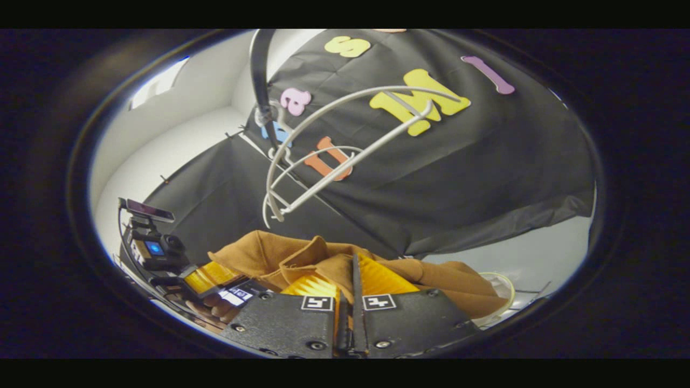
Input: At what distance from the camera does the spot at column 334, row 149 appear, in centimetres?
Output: From where the picture was taken, the spot at column 334, row 149 is about 80.1 cm away.
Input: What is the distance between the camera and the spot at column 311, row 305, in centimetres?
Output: In camera coordinates, the spot at column 311, row 305 has a depth of 6.5 cm.
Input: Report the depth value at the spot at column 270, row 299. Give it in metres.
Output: The z-distance from the camera to the spot at column 270, row 299 is 0.066 m.
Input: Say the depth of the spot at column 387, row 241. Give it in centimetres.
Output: The spot at column 387, row 241 sits 108.3 cm from the camera.
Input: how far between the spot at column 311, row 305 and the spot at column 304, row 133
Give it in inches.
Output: A straight line from the spot at column 311, row 305 to the spot at column 304, row 133 would be 34.7 in long.
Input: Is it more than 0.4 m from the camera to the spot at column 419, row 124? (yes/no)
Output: yes
